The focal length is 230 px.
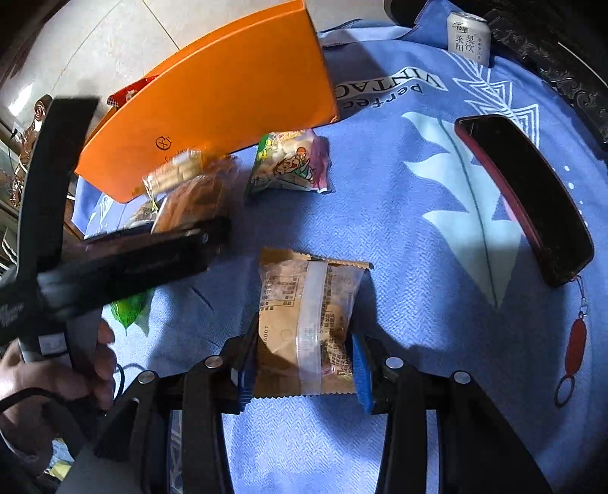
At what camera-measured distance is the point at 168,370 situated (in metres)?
0.155

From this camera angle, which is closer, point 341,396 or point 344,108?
point 341,396

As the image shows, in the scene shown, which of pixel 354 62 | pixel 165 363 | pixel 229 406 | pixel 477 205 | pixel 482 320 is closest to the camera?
pixel 229 406

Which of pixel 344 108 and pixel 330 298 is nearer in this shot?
pixel 330 298

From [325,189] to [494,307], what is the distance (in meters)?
0.140

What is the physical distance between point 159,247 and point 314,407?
0.391 feet

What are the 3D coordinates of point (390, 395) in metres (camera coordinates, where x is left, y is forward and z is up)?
(-0.027, 0.062, -0.044)

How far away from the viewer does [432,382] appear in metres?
0.065

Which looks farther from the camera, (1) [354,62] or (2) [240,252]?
(1) [354,62]

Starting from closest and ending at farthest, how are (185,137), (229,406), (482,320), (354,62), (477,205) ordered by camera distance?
1. (229,406)
2. (482,320)
3. (477,205)
4. (185,137)
5. (354,62)

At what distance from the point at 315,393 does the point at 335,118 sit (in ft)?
0.707

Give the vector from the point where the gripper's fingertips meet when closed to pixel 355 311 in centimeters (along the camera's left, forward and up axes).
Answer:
(-2.8, 0.2, 0.6)

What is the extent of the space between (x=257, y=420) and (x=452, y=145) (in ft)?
0.807

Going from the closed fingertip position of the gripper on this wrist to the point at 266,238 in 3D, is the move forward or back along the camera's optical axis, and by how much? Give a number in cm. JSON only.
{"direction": "forward", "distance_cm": 4.0}

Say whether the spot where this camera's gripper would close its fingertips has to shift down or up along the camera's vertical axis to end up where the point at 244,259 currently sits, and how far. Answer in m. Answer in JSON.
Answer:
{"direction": "up", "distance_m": 0.036}

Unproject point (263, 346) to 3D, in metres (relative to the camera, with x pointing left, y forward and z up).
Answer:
(0.019, 0.101, -0.040)

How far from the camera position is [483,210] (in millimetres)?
124

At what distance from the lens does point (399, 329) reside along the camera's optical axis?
0.118 m

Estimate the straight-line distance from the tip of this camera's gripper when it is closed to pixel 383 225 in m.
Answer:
0.077

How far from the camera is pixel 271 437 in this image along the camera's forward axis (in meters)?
0.116

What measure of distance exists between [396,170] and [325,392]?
0.150 m

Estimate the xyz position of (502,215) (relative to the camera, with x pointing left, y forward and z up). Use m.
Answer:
(-0.140, 0.120, 0.031)

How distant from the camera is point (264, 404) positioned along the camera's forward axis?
126mm

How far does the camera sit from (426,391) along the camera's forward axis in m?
0.061

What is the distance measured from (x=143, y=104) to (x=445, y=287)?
27.7 cm

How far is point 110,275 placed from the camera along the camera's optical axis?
0.072m

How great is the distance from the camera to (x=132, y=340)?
179mm
